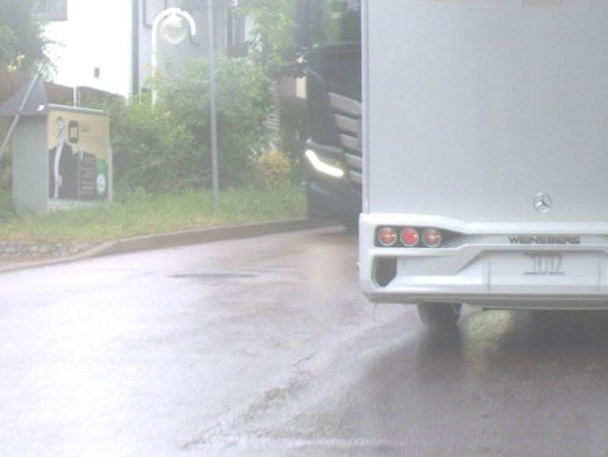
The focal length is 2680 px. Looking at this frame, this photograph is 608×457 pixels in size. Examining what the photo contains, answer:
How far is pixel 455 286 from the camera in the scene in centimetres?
1550

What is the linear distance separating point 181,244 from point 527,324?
1195cm

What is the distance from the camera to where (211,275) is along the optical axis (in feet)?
74.8

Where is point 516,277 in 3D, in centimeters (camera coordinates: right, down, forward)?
(123, 28, 1543)

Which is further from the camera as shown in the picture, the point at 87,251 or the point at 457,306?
the point at 87,251

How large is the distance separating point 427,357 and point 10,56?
80.5ft

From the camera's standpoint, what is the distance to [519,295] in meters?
15.4

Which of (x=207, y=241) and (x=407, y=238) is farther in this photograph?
(x=207, y=241)

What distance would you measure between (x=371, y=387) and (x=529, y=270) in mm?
1628

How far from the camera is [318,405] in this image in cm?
1332

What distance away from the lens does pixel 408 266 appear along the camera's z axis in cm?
1553

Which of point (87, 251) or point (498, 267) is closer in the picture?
point (498, 267)

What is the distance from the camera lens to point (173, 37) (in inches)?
1929

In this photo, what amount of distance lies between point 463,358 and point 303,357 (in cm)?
106

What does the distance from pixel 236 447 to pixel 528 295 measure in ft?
11.9

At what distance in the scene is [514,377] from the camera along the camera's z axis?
1527cm

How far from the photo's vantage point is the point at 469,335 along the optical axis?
17.2 metres

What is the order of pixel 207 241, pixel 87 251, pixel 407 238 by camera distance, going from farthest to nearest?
pixel 207 241, pixel 87 251, pixel 407 238

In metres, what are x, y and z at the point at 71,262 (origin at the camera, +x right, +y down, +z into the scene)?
(-2.14, 0.31, 24.66)

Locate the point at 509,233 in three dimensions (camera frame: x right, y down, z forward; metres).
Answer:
(1.19, 0.03, 15.43)

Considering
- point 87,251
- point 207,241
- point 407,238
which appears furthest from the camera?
point 207,241

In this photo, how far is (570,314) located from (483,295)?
20.3 inches

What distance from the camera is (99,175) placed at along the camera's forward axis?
35.1 metres
